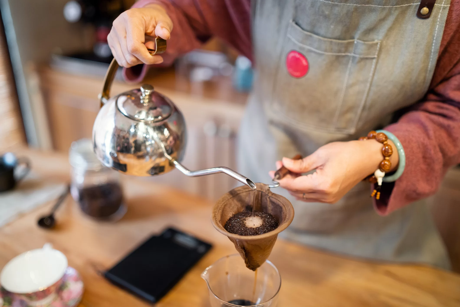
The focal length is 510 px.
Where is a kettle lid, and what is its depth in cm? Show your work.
Location: (145, 105)
Edge pixels: (117, 100), (172, 109)
Size in the image = sqrt((172 - 117)**2 + (109 - 100)**2) = 56 px
Real size ~ 8.0 cm
Distance from the camera = focal length * real size / size in the image = 510 * 8.0 / 56 = 72.9 cm
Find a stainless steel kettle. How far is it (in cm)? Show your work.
Location: (143, 131)
Edge pixels: (101, 96), (255, 187)
Size in the image = sqrt((255 - 101)**2 + (187 - 96)**2) = 179 px
Real size ~ 25.5 cm
Distance from the camera = focal length * real size / size in the image = 510 * 25.5 / 179 = 72.7 cm
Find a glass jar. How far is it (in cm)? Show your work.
Location: (94, 183)
Edge pixels: (73, 142), (113, 219)
Size in the image = sqrt((113 - 73)**2 + (219 - 142)**2) = 87 px
Real size ~ 16.7 cm
Distance from the camera = focal length * real size / size in the image = 510 * 16.7 / 87 = 97.9 cm
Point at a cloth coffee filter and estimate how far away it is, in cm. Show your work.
Location: (263, 204)
Edge pixels: (246, 186), (261, 265)
Size in the image = sqrt((261 - 246)**2 + (265 - 186)**2) = 80 px
Real size ~ 10.8 cm
Distance from the camera = focal length * real size / size in the image = 510 * 10.8 / 80 = 68.8 cm
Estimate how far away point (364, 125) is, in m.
0.85
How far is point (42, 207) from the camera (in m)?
1.03
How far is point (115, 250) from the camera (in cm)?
91.8
